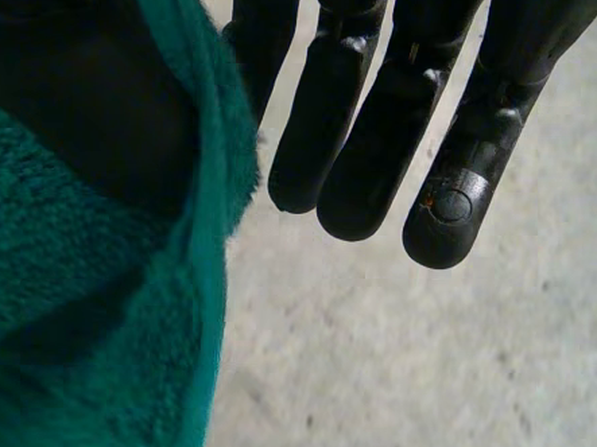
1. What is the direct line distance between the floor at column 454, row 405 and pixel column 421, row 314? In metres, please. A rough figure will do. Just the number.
0.11
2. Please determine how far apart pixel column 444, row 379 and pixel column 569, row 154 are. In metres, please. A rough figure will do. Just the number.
0.42
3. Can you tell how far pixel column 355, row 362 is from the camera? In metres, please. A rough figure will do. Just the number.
0.59
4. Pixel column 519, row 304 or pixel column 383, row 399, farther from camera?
pixel column 519, row 304
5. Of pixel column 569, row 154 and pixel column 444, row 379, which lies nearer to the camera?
pixel column 444, row 379
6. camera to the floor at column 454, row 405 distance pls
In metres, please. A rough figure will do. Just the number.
0.61
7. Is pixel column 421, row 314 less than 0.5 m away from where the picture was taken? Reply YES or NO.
NO
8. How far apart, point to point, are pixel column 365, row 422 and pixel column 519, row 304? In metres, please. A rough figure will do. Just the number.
0.27
